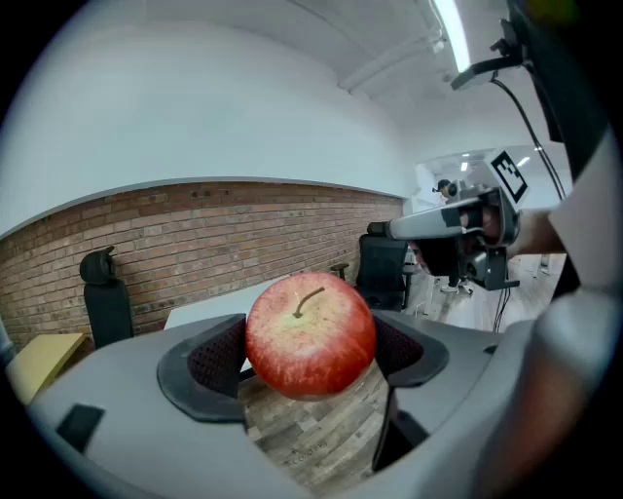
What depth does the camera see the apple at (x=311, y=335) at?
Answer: approx. 70 mm
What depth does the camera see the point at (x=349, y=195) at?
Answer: approx. 1539 mm
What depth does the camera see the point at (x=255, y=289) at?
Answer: approx. 872 mm
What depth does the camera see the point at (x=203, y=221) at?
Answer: approx. 729 mm
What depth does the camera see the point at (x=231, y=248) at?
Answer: approx. 835 mm
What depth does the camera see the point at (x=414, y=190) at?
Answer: approx. 2672 mm
